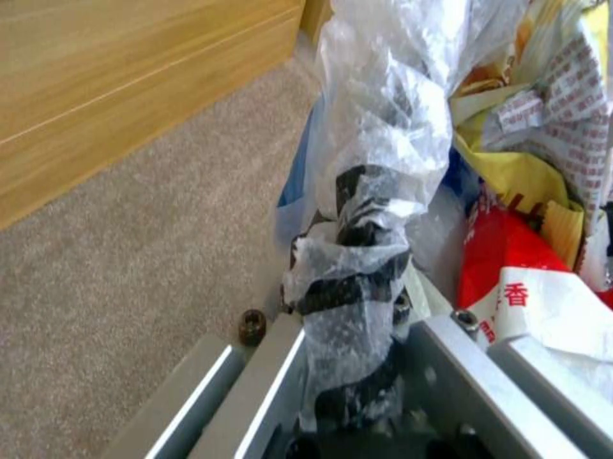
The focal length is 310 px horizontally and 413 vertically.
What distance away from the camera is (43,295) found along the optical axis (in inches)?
13.26

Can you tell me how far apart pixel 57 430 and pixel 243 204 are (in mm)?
289

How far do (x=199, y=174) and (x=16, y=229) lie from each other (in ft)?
0.72

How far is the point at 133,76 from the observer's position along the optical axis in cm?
38.7

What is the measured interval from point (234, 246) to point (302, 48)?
422 mm

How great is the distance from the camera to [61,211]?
380 millimetres

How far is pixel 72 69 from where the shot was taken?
32.9 centimetres

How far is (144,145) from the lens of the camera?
45.7 cm

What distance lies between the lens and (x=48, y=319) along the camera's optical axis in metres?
0.33

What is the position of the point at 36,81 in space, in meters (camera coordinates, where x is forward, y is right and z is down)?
(0.309, -0.271, -0.114)

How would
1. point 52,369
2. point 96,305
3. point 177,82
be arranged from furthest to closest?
point 177,82, point 96,305, point 52,369

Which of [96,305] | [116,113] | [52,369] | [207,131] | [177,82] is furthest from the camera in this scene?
[207,131]

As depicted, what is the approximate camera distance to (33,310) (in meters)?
0.33

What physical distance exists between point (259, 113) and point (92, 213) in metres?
0.29

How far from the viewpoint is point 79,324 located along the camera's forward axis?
33.7cm

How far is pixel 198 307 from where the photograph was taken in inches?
15.30

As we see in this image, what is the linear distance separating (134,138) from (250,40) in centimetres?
22.8

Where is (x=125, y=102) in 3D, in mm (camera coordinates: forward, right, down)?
(398, -233, -126)

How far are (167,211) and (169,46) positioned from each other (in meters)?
0.17

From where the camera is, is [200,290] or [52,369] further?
[200,290]

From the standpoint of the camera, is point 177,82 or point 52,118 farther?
point 177,82

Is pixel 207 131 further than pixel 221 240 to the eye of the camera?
Yes

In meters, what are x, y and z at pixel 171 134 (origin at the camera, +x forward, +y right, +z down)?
(0.482, -0.209, -0.114)
